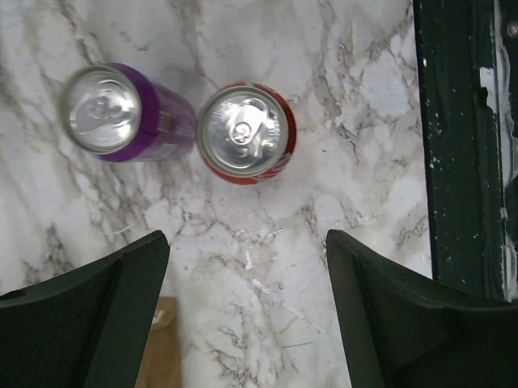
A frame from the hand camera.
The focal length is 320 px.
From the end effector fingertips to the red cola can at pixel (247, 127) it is 0.072 metres.
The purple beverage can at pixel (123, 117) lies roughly 0.113 metres from the fingertips.
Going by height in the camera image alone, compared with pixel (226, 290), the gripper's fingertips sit higher.
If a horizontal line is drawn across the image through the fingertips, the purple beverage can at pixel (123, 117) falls above it.
